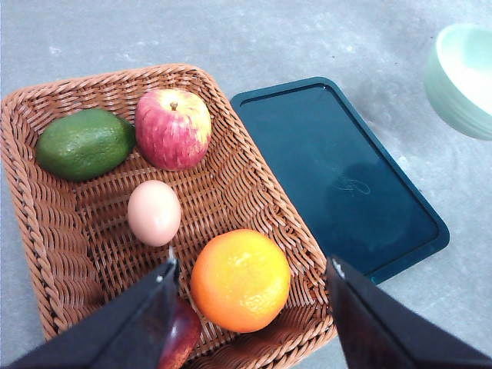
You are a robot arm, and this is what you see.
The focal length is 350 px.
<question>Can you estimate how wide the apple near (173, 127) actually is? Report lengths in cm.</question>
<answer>7 cm</answer>
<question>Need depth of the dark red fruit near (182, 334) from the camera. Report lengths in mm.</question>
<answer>230 mm</answer>
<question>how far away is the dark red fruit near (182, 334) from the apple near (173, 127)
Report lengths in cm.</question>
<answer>17 cm</answer>
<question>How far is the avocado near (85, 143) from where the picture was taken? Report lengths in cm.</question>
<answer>30 cm</answer>
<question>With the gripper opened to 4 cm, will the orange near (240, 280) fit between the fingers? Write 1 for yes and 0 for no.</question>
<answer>0</answer>
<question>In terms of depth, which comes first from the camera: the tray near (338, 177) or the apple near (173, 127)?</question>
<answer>The apple</answer>
